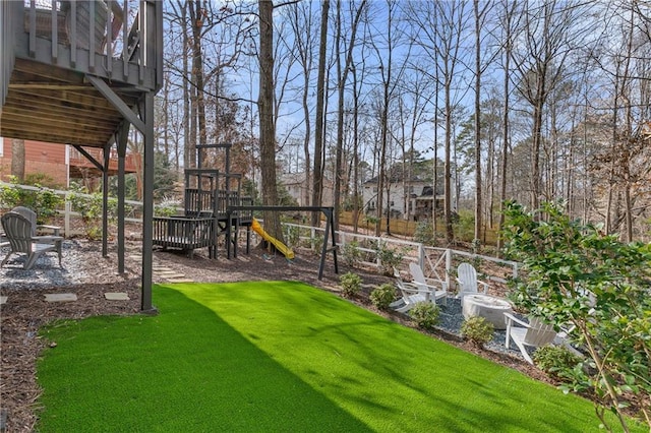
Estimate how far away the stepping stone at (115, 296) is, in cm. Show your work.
Endpoints: (104, 296), (129, 296)
Physical size ≈ 33.7 cm
Size in the image = 129 - 104 = 25 px
Focal length ≈ 350 px
Depth = focal length * physical size / size in the image = 350 * 33.7 / 25 = 471.8 cm
